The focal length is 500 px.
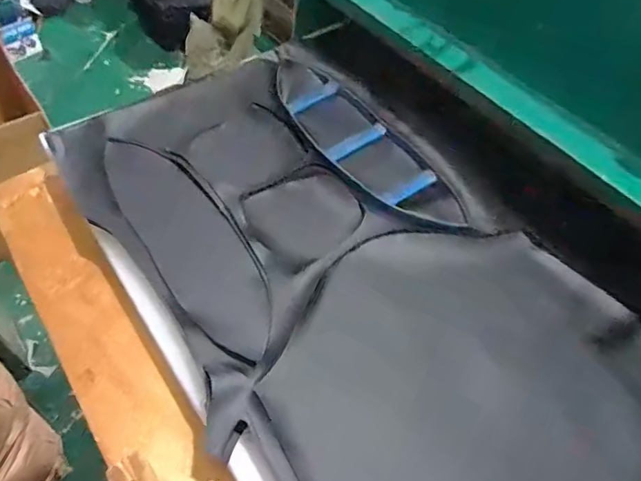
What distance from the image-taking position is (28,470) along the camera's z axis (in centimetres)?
118.0

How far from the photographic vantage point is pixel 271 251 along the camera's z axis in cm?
55.7

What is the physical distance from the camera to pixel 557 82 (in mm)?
586

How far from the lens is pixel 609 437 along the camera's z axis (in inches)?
19.99

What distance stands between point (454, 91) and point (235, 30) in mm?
1524

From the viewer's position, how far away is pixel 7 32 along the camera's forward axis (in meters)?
2.135

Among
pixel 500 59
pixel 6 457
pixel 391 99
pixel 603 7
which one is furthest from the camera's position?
pixel 6 457

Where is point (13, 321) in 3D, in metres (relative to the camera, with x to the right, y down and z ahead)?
(-1.020, 0.267, 1.494)

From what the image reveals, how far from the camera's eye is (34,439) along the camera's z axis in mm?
1181

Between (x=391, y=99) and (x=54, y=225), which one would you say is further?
(x=391, y=99)

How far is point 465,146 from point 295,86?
244mm

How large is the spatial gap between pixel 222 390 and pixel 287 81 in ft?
1.506

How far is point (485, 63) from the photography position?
2.051 ft

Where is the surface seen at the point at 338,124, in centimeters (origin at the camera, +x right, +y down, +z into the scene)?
(1.9, -15.4, 68.5)

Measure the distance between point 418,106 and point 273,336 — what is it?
0.376 meters

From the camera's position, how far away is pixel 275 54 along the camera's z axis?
2.495ft

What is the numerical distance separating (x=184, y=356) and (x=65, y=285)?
8.18 inches

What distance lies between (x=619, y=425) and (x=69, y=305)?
59.1cm

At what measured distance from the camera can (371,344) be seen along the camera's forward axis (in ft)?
1.984

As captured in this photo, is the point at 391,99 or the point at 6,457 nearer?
the point at 391,99

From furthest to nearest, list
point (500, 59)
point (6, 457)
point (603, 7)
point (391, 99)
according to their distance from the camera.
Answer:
1. point (6, 457)
2. point (391, 99)
3. point (500, 59)
4. point (603, 7)

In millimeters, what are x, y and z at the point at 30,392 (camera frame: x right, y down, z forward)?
(-921, 484, 1430)
